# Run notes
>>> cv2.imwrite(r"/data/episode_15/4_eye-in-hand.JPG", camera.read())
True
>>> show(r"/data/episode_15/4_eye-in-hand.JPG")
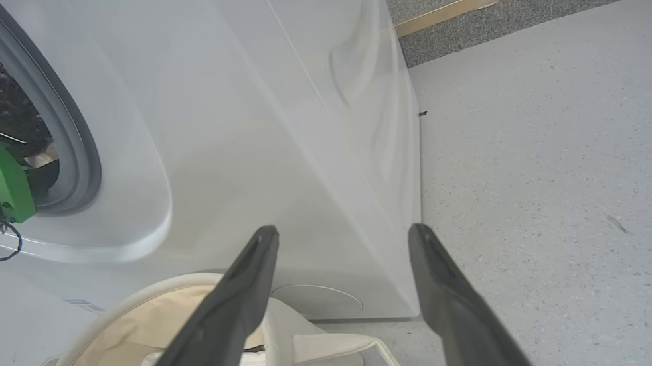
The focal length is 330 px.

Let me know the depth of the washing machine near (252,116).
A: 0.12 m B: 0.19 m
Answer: B
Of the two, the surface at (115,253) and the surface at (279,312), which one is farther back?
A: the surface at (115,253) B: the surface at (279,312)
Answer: A
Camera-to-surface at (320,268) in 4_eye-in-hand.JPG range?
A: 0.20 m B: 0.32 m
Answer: B
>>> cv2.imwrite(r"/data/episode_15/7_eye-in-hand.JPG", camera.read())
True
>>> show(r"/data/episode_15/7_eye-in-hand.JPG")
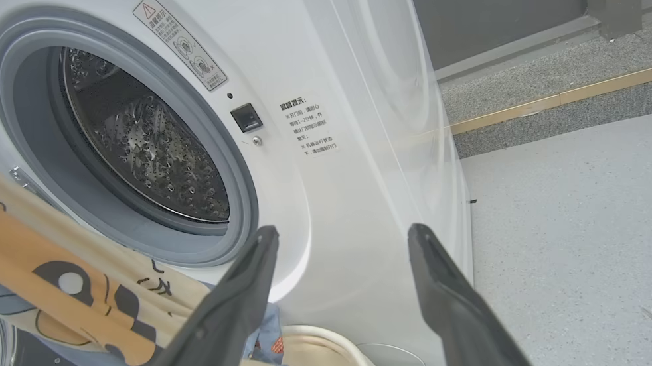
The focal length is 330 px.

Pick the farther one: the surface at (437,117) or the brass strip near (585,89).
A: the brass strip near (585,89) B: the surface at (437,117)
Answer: A
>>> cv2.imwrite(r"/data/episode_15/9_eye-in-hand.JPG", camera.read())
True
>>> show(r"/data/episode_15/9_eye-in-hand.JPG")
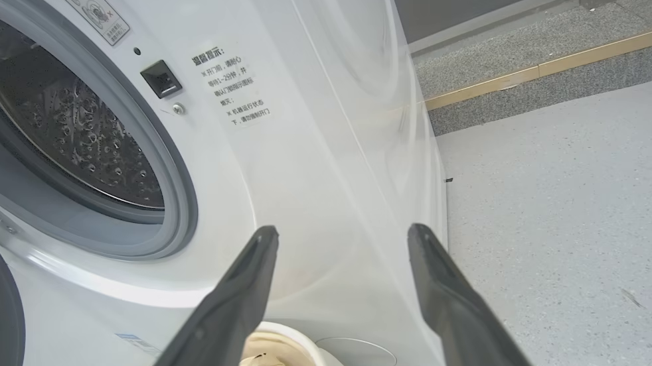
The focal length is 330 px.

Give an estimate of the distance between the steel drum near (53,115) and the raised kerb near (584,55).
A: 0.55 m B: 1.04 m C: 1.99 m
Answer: B
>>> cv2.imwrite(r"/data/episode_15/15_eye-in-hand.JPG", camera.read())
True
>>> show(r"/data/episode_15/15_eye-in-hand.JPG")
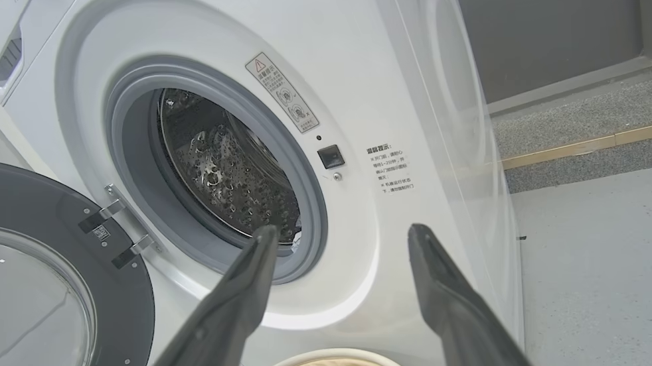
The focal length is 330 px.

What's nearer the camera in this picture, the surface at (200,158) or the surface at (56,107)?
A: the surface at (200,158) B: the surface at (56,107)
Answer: B
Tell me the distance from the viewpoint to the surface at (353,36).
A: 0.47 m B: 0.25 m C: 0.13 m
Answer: B
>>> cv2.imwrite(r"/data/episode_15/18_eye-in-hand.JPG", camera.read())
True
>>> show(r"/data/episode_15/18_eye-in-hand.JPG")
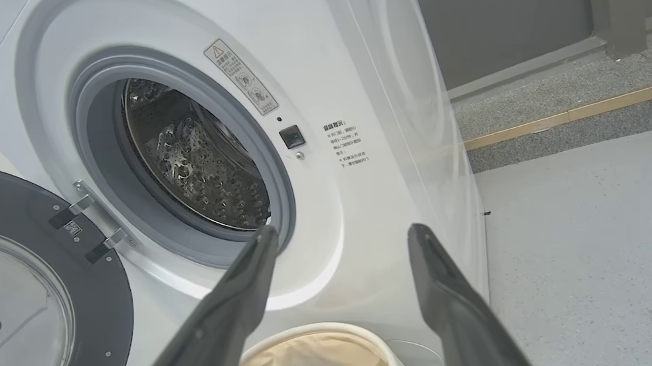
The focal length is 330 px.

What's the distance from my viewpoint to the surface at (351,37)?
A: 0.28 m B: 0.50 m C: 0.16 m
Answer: A
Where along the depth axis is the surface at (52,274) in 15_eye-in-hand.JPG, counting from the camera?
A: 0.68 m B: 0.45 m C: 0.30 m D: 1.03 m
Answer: B
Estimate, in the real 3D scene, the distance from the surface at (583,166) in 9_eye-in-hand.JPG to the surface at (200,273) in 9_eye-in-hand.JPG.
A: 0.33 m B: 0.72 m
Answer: B
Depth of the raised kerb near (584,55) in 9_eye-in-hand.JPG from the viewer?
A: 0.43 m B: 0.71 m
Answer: B
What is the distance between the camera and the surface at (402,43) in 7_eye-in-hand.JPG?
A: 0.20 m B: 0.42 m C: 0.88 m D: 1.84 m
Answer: B
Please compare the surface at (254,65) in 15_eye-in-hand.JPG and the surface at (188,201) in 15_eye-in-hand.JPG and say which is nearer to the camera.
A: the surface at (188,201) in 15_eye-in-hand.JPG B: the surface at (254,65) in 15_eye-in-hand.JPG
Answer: B
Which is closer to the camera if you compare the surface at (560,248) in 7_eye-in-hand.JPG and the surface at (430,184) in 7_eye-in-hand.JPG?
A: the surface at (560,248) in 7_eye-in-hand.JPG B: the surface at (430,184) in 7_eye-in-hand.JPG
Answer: B
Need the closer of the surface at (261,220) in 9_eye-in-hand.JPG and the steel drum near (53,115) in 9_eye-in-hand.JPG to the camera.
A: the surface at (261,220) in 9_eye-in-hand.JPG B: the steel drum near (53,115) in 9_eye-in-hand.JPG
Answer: A
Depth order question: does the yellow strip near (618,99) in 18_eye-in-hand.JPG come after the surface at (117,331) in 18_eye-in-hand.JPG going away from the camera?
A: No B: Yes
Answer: B
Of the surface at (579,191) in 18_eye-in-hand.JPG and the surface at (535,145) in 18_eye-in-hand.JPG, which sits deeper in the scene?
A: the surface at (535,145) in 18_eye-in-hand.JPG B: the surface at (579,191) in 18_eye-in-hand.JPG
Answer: A
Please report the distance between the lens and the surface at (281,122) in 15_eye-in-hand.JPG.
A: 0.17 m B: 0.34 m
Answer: B
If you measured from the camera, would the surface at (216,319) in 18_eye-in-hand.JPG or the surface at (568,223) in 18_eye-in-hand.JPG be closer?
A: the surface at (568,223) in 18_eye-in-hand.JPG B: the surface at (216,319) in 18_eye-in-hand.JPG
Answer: B
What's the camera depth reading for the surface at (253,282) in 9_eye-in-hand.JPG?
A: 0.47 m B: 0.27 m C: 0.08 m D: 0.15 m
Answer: C
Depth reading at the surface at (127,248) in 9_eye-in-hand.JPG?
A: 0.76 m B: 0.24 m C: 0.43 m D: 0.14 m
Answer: C
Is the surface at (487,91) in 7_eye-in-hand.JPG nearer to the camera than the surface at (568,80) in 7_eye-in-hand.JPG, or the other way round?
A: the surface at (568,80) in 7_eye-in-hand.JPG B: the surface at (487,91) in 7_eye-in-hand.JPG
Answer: A
